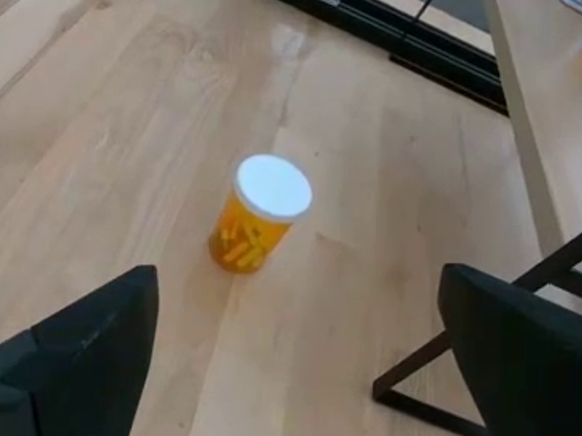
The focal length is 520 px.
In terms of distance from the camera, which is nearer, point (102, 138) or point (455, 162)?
point (102, 138)

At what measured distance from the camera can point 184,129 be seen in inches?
14.89

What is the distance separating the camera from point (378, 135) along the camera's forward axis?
47.8 centimetres

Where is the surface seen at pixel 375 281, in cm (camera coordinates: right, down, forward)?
(5.8, 4.4, 36.7)

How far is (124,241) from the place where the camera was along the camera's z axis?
0.987 ft

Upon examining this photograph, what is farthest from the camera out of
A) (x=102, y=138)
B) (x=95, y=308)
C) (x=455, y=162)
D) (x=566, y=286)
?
(x=455, y=162)

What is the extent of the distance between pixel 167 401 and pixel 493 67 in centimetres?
54.5

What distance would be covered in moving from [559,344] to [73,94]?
1.168 ft

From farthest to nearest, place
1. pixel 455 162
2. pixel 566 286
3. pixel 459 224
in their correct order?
pixel 455 162, pixel 459 224, pixel 566 286

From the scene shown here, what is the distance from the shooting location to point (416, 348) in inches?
13.61

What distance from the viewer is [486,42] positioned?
0.689m

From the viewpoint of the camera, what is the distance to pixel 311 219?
0.377 m

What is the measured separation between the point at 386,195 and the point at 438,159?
0.097m

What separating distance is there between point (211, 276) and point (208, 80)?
0.191 meters

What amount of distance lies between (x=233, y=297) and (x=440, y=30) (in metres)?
0.468

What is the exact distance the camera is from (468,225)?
0.450 metres

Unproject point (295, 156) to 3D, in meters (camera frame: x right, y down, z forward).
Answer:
(0.003, -0.050, 0.414)

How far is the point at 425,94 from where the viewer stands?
0.566 meters

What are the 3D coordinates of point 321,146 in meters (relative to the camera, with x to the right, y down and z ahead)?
(0.024, -0.060, 0.434)

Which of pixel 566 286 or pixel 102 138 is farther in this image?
pixel 102 138

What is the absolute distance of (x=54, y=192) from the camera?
30.0 centimetres

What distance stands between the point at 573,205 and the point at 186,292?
0.664 feet

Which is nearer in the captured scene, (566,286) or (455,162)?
(566,286)
